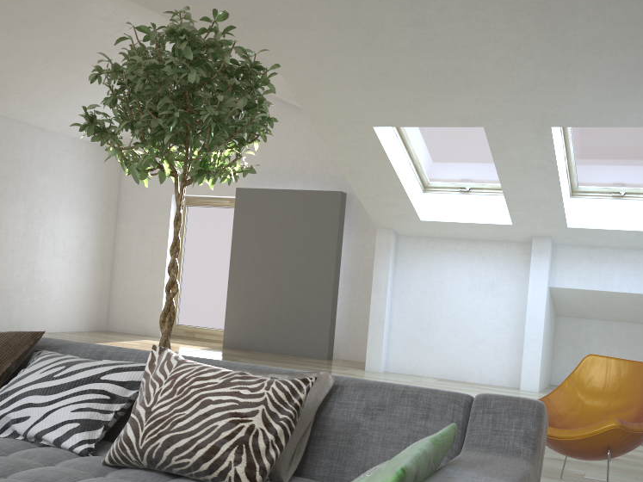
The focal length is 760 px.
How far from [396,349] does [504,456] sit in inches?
281

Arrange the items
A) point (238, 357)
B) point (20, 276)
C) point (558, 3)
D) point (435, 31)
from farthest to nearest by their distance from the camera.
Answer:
point (20, 276), point (238, 357), point (435, 31), point (558, 3)

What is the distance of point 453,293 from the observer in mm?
8877

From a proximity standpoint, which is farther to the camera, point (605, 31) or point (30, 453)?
point (605, 31)

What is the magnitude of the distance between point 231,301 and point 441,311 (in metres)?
3.22

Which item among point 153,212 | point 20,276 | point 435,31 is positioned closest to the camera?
point 435,31

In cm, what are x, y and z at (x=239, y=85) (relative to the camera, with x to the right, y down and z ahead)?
(-33, -63, 317)

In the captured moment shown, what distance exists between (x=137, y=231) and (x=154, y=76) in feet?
30.5

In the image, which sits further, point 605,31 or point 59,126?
point 59,126

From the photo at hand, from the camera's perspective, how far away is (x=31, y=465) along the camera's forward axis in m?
2.10

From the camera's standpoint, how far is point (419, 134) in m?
7.83

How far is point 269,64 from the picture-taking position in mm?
6696

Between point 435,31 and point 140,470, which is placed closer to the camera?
point 140,470

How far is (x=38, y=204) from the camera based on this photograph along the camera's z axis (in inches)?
417

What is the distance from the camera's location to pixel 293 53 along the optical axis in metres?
6.48

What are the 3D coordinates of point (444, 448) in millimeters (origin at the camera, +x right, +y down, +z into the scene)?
(296, 499, 1804)

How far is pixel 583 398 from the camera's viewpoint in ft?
12.8

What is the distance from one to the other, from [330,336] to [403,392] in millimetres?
7909

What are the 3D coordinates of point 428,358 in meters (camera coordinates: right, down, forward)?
(1.26, 1.39, 8.93)

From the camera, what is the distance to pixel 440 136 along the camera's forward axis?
777 cm

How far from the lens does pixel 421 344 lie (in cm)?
898

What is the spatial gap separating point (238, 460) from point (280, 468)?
20cm

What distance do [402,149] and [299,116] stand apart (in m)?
3.22
